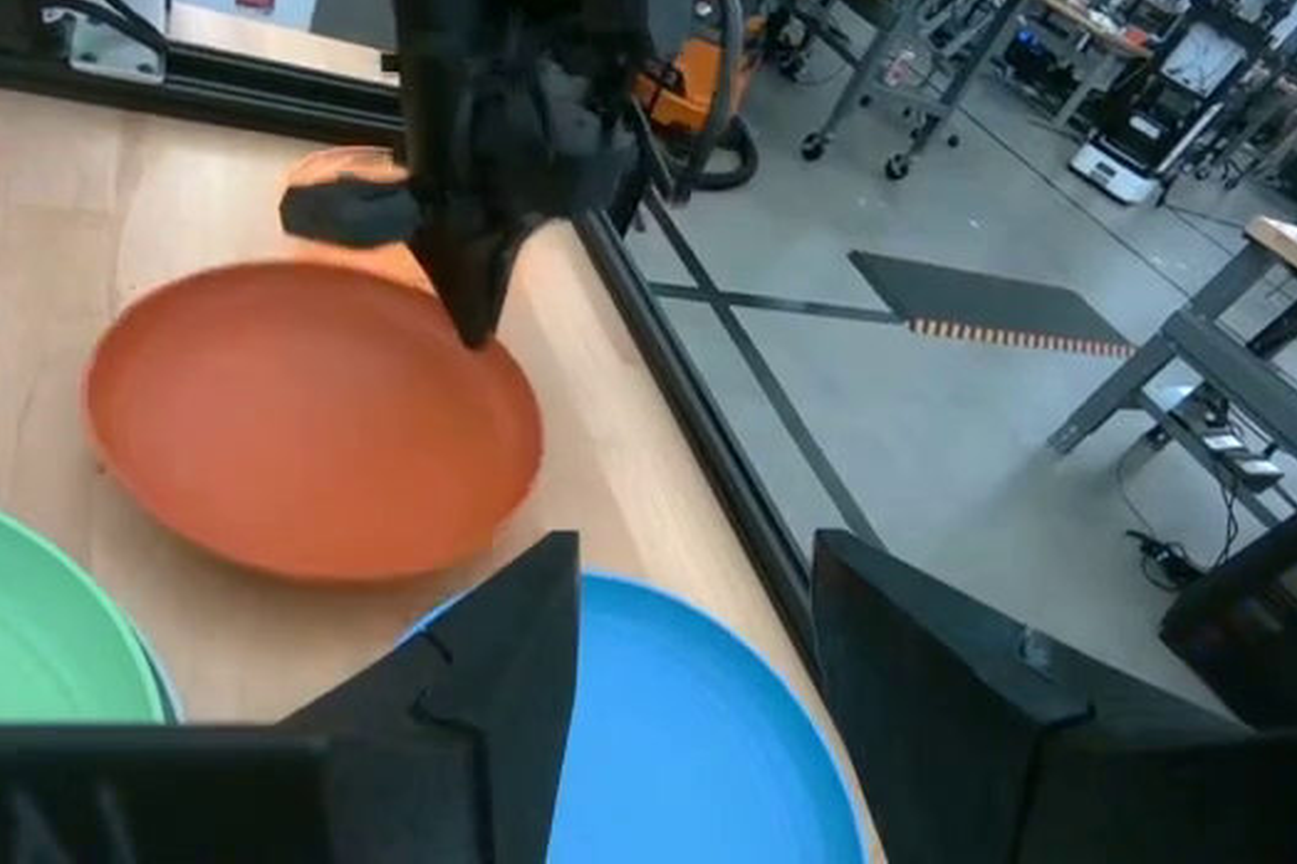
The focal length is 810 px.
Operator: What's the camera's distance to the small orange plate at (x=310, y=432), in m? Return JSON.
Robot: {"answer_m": 0.372}
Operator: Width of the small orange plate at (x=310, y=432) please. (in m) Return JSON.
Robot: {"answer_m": 0.185}
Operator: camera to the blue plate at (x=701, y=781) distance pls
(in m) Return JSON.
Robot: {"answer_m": 0.318}
